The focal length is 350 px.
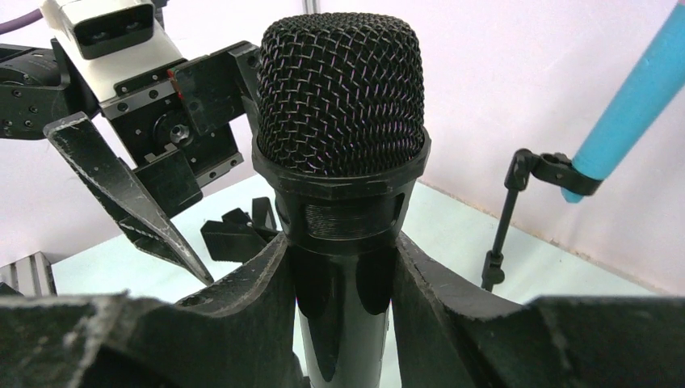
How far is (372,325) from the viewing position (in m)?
0.129

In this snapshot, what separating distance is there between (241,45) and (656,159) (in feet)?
1.863

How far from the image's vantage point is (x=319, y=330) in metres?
0.129

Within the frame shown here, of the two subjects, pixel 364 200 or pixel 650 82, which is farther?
pixel 650 82

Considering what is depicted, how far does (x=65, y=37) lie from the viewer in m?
0.187

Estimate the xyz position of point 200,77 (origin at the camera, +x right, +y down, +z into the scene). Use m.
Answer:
(-0.097, -0.079, 0.231)

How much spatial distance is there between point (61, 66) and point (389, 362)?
46.7cm

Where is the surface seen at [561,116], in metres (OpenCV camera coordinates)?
(0.346, -0.126, 0.551)

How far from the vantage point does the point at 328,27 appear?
81 millimetres

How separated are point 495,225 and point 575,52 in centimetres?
32.2

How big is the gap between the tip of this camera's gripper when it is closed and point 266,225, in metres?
0.091

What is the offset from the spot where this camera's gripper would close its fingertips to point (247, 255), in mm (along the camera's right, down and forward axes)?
(-62, 22, 73)

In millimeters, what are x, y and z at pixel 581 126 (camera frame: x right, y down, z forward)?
(367, -107, 536)

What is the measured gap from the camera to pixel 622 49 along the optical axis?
1.513 ft

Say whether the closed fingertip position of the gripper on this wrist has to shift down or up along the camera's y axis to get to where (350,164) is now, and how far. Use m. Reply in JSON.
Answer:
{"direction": "up", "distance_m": 0.025}

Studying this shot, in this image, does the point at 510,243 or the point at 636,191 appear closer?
the point at 636,191

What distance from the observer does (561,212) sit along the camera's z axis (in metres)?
0.618

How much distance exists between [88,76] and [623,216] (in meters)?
0.691

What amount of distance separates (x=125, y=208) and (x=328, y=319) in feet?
0.493

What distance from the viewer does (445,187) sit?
2.602 feet

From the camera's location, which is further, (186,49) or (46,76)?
(186,49)

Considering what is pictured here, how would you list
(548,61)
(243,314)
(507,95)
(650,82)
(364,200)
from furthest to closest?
(507,95) > (548,61) > (650,82) > (364,200) > (243,314)

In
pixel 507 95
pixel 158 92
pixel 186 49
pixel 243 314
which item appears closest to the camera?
pixel 243 314

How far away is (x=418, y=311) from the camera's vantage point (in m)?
0.083

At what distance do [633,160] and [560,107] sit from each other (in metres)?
0.127

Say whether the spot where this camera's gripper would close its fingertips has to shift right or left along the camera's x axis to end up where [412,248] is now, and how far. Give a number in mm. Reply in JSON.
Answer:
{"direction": "right", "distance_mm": 23}

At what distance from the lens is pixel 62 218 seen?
69.7 centimetres
